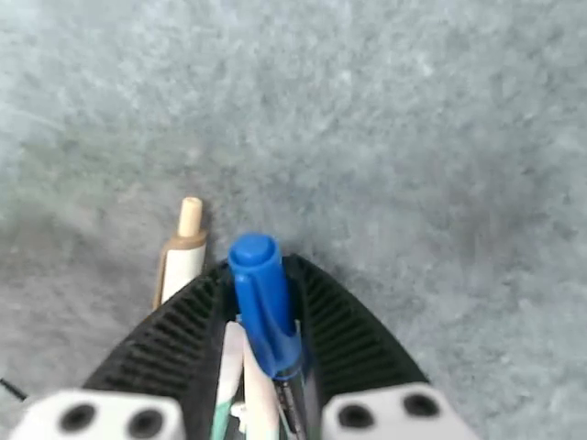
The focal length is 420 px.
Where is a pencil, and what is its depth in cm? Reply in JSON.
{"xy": [179, 257], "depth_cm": 12.5}
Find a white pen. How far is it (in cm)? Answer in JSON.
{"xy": [230, 361], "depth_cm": 12.9}
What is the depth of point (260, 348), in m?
0.123
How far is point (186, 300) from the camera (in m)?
0.109
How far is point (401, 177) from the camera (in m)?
0.117
